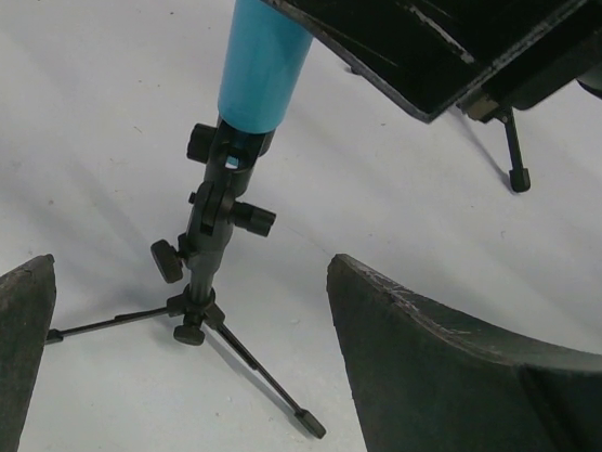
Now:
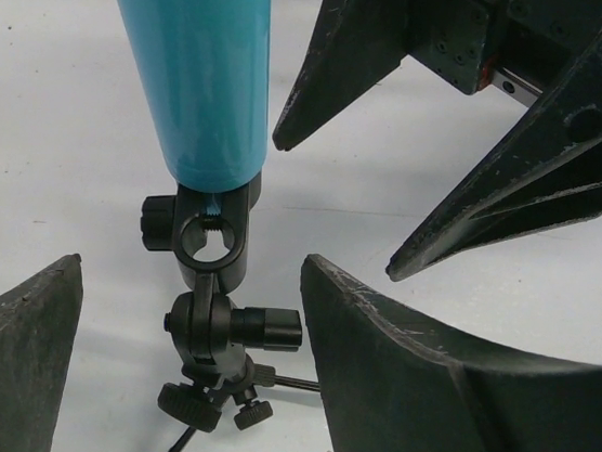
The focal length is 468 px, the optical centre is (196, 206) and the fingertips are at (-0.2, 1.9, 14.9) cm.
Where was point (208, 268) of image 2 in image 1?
[228, 169]
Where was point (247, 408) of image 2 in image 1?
[189, 326]
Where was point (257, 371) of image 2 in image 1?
[212, 310]
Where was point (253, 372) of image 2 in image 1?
[209, 308]
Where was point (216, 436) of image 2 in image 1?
[153, 332]
